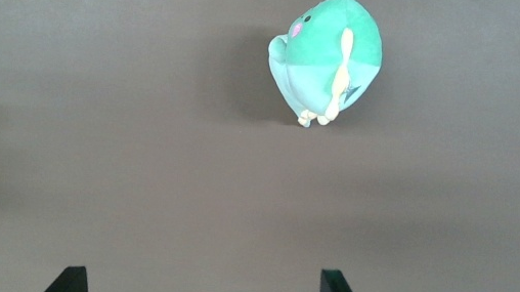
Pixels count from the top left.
[request] Determine whether the green plush dinosaur located at [326, 61] is narrower than 5 cm. Reply YES or NO.
[reply] NO
